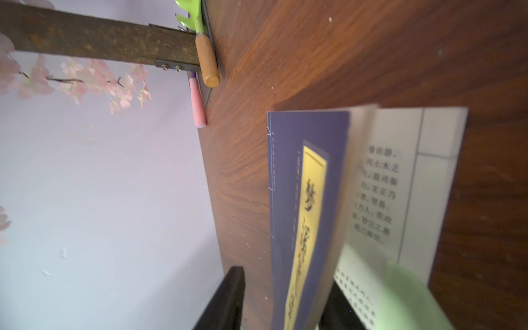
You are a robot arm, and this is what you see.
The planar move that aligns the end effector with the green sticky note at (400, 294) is 6.2 centimetres right and 0.3 centimetres down.
